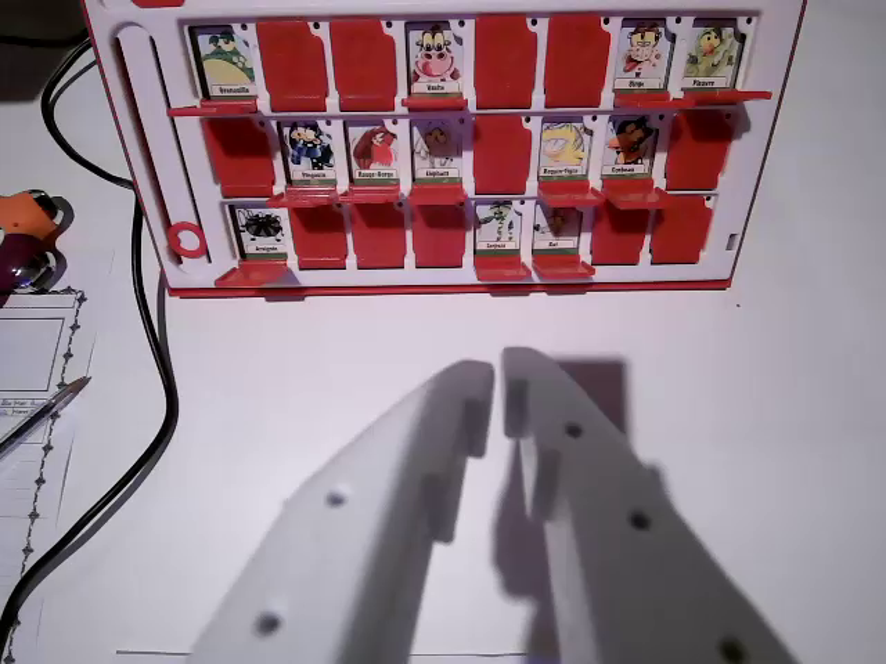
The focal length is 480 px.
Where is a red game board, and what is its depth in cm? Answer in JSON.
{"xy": [443, 284], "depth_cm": 27.4}
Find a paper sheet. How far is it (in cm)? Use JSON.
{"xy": [35, 367], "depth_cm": 26.7}
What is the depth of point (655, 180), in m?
0.245
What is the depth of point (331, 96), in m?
0.225
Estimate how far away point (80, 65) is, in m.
0.342
